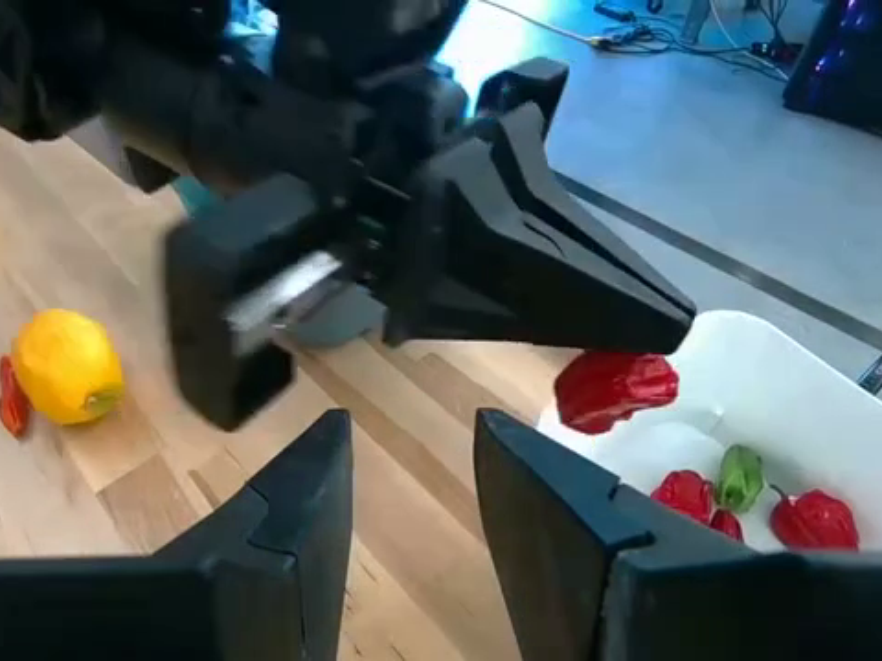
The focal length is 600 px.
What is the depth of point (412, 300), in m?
0.159
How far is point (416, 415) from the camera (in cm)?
34.4
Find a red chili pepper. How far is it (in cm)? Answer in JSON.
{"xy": [811, 520], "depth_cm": 26.5}
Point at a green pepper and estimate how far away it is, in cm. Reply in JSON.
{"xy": [743, 474], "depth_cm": 28.3}
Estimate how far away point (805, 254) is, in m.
1.740
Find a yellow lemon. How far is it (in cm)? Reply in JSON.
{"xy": [65, 357], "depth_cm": 31.5}
